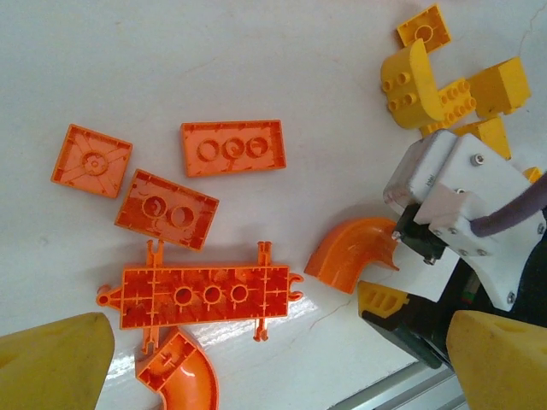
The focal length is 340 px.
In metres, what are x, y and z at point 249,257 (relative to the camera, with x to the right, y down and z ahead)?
(-0.016, 0.035, 0.222)

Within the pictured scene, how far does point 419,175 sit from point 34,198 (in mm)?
193

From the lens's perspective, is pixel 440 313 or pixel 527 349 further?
pixel 440 313

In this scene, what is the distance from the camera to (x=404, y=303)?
19.4 centimetres

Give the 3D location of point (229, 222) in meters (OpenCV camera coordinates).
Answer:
(-0.029, 0.012, 0.218)

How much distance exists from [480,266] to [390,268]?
0.11m

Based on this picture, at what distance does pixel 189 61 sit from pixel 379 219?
6.62 inches

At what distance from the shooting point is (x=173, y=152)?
20.5cm

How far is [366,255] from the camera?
24.2cm

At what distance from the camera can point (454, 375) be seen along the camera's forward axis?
0.959ft

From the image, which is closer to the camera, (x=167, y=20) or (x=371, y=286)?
(x=167, y=20)

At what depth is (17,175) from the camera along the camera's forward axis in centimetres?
17.3

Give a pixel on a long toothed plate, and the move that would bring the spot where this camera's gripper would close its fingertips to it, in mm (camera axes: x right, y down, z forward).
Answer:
(205, 295), offset (-41, 18, 100)

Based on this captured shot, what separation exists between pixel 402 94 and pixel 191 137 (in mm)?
163

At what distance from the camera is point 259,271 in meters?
0.20

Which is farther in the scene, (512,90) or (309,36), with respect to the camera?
(512,90)

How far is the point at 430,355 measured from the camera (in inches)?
7.87

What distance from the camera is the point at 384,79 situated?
26.7 centimetres
